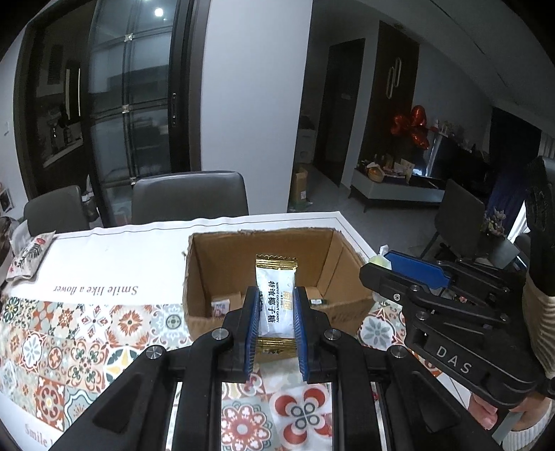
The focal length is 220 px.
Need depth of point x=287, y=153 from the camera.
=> 135.4cm.
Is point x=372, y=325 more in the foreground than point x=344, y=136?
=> Yes.
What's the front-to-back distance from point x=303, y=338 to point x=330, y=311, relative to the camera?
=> 14.6cm.
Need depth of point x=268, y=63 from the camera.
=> 99.1cm.
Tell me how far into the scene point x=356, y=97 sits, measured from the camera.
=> 220.7cm.
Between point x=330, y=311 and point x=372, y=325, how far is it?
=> 20.6cm.
